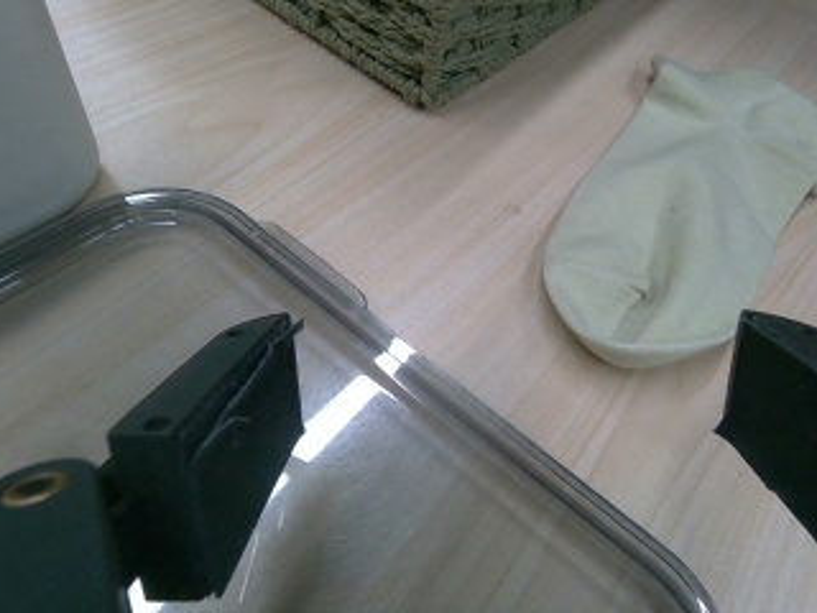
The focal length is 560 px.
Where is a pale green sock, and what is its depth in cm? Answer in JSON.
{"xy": [698, 203], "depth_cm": 21.1}
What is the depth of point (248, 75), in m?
0.205
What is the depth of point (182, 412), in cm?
6.6
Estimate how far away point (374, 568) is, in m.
0.123
